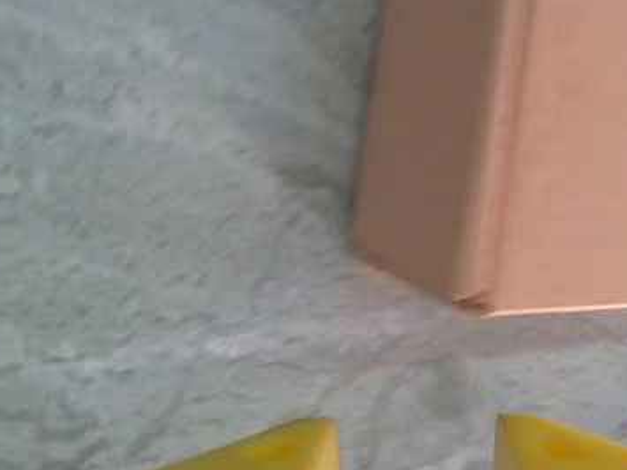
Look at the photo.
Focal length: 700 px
lens-to-spot at <198, 348> distance: 13.9 cm.
camera-nearest of the spot at <147, 375> and the spot at <589, 458>: The spot at <589, 458>.
nearest to cam (the spot at <96, 439>|the spot at <622, 9>): The spot at <622, 9>.
